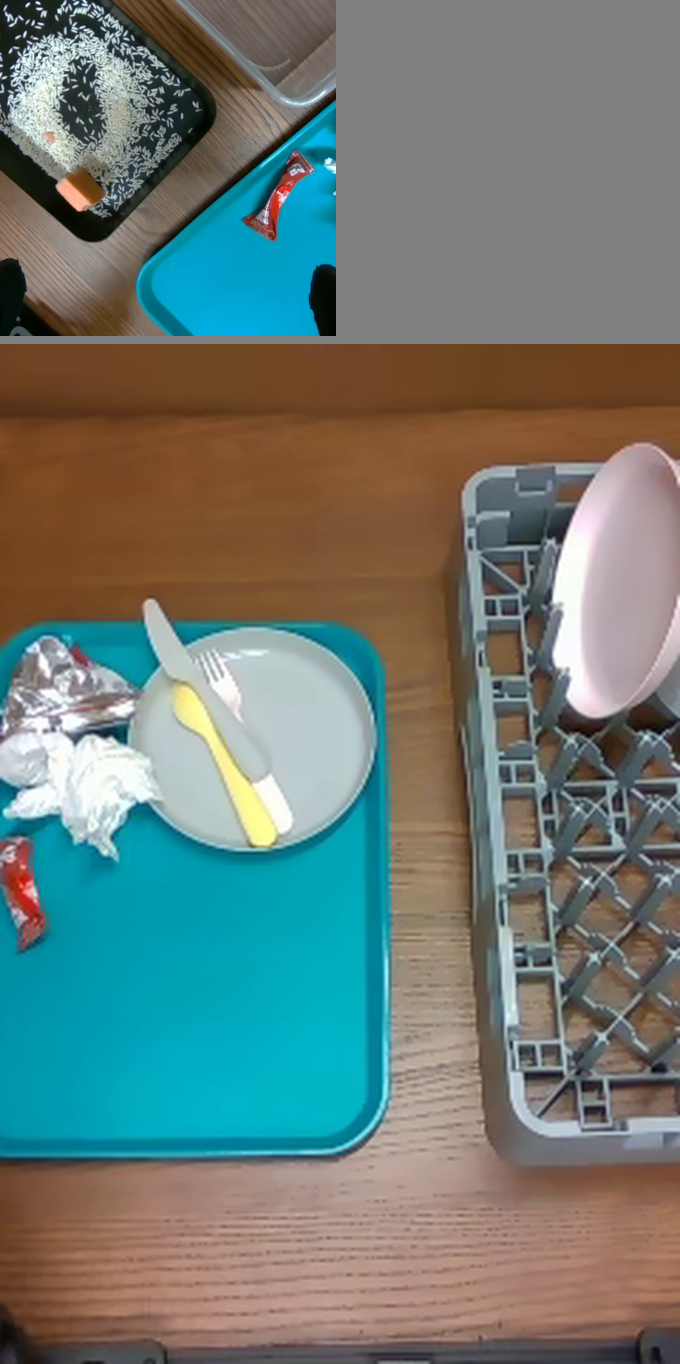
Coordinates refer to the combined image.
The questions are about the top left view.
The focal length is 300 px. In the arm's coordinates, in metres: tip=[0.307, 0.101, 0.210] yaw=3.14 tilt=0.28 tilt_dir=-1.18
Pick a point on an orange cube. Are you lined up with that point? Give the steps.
Orange cube: pixel (81, 189)
Going straight down, the gripper lands at: (190, 159)
Error right in the picture ≈ -0.103 m
Error up in the picture ≈ -0.026 m
Picture right, in the arm's axes = (cos(yaw), sin(yaw)) = (cos(3.14), sin(3.14)) = (-1.000, 0.002)
Picture up, in the arm's axes = (-sin(yaw), cos(yaw)) = (-0.002, -1.000)
Move = error right × picture right + error up × picture up = -0.103 × (-1.000, 0.002) + (-0.026) × (-0.002, -1.000) = (0.103, 0.026) m
Goal = tip + move = (0.307, 0.101) + (0.103, 0.026) = (0.410, 0.127) m
Distance to move = √(0.103² + 0.026²) = 0.106 m
Lined up (within 0.02 m)? 0.106 ≥ 0.02, so no
